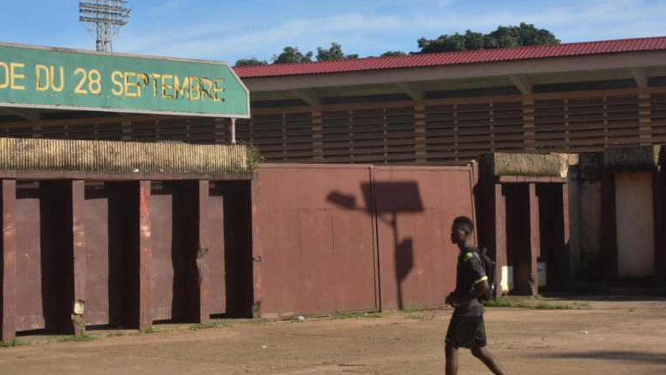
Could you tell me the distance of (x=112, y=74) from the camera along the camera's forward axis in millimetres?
14687

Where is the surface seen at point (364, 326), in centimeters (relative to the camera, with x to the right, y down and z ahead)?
(50, 220, 1502)

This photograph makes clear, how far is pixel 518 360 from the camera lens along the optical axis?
10.9 m

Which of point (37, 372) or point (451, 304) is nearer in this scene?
point (451, 304)

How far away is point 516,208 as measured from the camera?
20015 millimetres

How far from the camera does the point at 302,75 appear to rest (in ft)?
85.1

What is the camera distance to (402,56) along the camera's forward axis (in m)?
27.8

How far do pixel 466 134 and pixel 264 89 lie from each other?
5.71 m

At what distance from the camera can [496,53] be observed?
26.2 m

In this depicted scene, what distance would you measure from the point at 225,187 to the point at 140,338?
3250mm

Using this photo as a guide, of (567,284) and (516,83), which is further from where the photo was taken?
(516,83)

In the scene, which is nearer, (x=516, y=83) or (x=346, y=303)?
(x=346, y=303)

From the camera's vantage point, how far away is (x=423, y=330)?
14406 mm

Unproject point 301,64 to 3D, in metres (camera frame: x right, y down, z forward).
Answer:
(-0.94, -3.67, 28.50)

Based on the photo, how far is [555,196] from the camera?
2085 cm

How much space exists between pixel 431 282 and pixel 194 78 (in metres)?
5.98

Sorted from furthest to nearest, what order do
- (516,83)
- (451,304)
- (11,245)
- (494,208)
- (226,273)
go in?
(516,83) → (494,208) → (226,273) → (11,245) → (451,304)

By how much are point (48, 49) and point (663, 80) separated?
56.0ft

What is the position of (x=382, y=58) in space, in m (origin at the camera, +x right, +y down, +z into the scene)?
(1.43, -3.73, 27.69)

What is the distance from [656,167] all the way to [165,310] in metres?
11.7

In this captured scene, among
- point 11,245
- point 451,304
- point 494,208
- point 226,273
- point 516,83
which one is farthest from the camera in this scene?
point 516,83

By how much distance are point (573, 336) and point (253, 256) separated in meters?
5.23

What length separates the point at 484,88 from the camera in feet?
87.0
